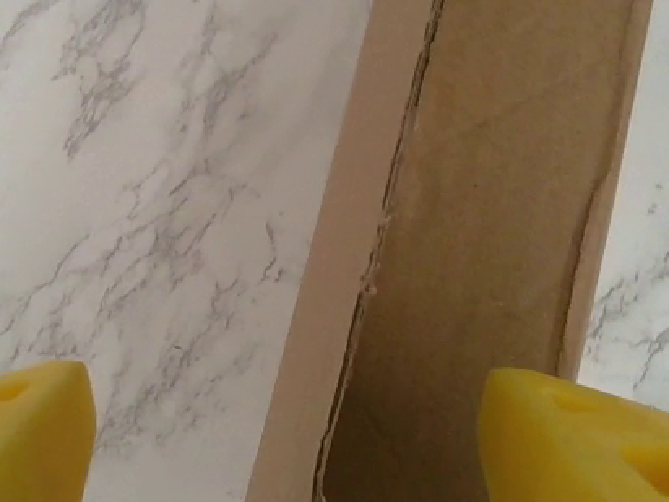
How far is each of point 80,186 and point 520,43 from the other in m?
0.291

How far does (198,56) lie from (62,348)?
0.178 m

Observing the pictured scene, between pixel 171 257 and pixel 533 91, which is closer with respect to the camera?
pixel 533 91

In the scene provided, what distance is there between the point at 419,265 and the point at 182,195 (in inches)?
9.11

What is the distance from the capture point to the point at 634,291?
0.262 meters

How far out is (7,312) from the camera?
35.7 cm

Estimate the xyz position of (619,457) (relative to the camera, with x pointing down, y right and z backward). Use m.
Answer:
(0.022, 0.030, -0.073)

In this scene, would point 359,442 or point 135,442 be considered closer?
point 359,442

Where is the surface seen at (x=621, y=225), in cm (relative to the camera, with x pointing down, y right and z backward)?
(-1.1, 11.5, -26.6)

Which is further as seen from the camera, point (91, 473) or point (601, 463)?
point (91, 473)

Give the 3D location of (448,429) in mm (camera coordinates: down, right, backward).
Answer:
(32, 20, -118)

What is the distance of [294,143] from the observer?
31.5cm

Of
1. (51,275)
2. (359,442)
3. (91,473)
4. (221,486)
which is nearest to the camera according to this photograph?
(359,442)

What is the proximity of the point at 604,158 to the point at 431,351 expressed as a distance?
49 mm

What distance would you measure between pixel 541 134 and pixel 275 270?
20.0 centimetres

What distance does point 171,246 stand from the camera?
32.9 centimetres

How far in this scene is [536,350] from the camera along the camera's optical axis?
0.390 ft

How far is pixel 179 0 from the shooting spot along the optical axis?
0.350 meters

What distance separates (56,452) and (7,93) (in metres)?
0.367

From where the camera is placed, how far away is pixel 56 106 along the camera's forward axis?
367mm

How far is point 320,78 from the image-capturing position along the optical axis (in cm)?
31.6

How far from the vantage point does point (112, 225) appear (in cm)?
34.2

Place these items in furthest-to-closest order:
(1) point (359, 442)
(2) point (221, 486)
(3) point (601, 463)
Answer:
(2) point (221, 486) → (1) point (359, 442) → (3) point (601, 463)
